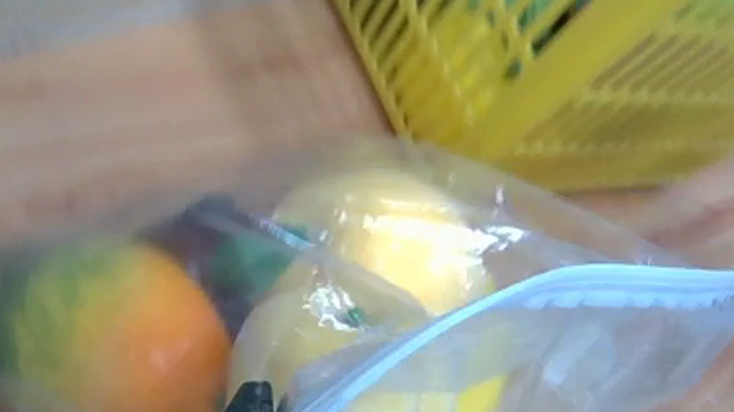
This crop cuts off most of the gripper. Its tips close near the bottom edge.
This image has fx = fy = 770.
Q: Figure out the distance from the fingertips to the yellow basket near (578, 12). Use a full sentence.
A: From the fingertips, the distance to the yellow basket near (578, 12) comes to 271 millimetres.
